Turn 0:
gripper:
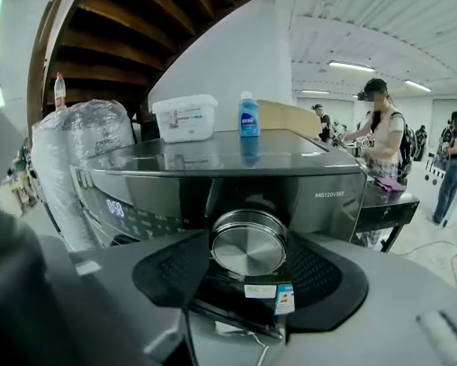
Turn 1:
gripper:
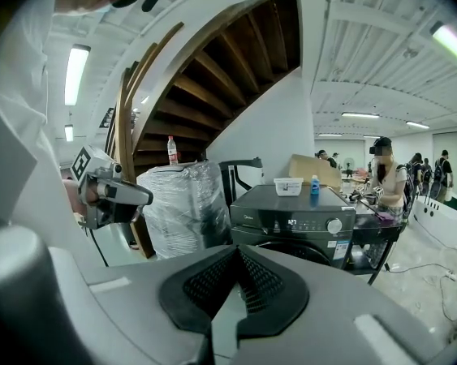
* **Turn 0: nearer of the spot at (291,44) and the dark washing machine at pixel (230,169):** dark washing machine at pixel (230,169)
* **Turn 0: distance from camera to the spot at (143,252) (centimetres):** 5.6
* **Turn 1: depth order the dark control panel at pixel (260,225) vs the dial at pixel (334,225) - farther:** dark control panel
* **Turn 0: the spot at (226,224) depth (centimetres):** 9.8
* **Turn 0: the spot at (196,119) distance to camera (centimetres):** 29.6
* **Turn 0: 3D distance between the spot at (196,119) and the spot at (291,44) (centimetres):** 338.9
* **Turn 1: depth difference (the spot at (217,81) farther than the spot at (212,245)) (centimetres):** 16.8
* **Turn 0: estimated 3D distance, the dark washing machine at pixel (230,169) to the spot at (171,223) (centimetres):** 8.4
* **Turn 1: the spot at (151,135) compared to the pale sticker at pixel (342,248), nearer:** pale sticker at pixel (342,248)
